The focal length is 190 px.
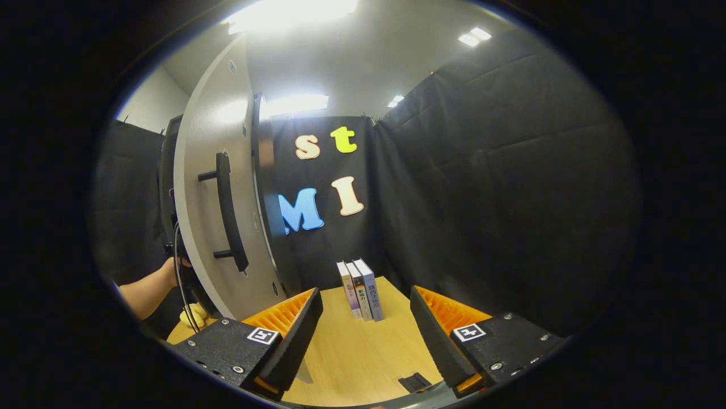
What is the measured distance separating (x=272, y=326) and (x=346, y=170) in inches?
47.30

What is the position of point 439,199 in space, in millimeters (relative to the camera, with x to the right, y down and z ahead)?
(366, -50, 826)

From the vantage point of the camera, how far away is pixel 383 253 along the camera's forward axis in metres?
1.12

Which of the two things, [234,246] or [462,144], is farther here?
[462,144]

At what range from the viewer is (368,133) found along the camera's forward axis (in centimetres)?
134.3

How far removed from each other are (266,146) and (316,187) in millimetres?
630

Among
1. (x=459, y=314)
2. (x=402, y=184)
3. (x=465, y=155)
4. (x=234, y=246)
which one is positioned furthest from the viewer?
(x=402, y=184)

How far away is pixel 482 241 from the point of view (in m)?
0.64

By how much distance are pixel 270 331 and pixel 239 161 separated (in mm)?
378

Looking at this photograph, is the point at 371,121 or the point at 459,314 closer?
the point at 459,314

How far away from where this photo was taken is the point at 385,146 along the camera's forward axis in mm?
1174

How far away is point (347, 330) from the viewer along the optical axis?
521 mm

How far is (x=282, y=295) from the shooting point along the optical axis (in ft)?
1.32

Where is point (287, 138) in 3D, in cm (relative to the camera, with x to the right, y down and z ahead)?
(-57.0, -58.3, 115.7)

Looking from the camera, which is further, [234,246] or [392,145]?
[392,145]

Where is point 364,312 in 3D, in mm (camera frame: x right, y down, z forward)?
(-1, 424, 552)

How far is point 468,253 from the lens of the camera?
0.69m

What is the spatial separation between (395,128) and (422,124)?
10.21 inches

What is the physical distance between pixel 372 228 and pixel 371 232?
1.30 inches

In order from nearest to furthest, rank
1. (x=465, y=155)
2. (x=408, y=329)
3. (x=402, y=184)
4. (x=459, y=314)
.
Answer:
1. (x=459, y=314)
2. (x=408, y=329)
3. (x=465, y=155)
4. (x=402, y=184)

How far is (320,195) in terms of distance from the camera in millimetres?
1129

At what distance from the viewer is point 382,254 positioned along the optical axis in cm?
111.8

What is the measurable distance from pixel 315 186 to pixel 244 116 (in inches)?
32.21
